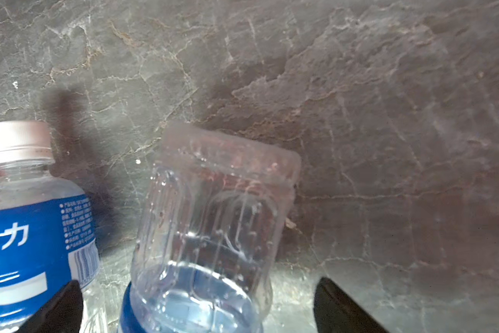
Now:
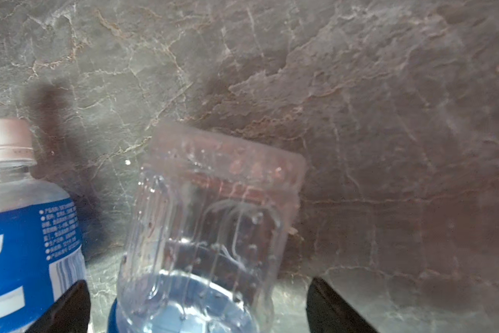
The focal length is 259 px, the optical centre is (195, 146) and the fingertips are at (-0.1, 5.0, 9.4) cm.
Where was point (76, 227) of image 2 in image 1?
[91, 221]
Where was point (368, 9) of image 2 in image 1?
[360, 20]
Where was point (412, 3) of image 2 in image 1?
[400, 14]
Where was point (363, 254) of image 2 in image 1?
[357, 246]
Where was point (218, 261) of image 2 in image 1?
[221, 251]
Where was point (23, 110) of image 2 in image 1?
[41, 114]
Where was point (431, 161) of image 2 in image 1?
[419, 159]
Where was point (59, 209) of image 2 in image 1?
[76, 204]
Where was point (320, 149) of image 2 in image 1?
[316, 149]
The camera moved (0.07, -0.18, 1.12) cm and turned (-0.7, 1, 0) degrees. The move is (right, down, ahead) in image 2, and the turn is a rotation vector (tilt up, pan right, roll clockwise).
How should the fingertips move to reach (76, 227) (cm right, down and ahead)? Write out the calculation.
In image 1: (91, 221)
Lens distortion: small
Without the rotation = (91, 221) rotated by (0.7, -1, 0) degrees = (86, 218)
Shift in x = 86 - 76 = 10 px
Pixels from centre = 86 - 195 = -109 px
Depth = (focal length * move right - pixels from centre * move ahead) / shift = (259 * 0.07 - (-109) * 1.12) / 10 = (18.13 - (-122.08)) / 10 = 140.21 / 10 = 14.0 cm
Right of the camera ≈ -6.4 cm
Down from the camera ≈ 4.1 cm
Offset = (right, down, depth) - fingertips = (-6.4, 4.1, 14.0) - (-0.1, 5.0, 9.4) = (-6.3, -0.9, 4.6) cm
Is that point where the fingertips would close? no
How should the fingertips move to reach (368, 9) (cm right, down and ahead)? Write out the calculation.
In image 1: (360, 20)
Lens distortion: small
Without the rotation = (360, 20) rotated by (0.7, -1, 0) degrees = (355, 17)
Shift in x = 355 - 368 = -13 px
Pixels from centre = 355 - 195 = 160 px
Depth = (focal length * move right - pixels from centre * move ahead) / shift = (259 * 0.07 - 160 * 1.12) / (-13) = (18.13 - 179.2) / (-13) = -161.07 / (-13) = 12.4 cm
Right of the camera ≈ 8.3 cm
Down from the camera ≈ -6.2 cm
Offset = (right, down, depth) - fingertips = (8.3, -6.2, 12.4) - (-0.1, 5.0, 9.4) = (8.4, -11.2, 3.0) cm
Is that point where the fingertips would close? no
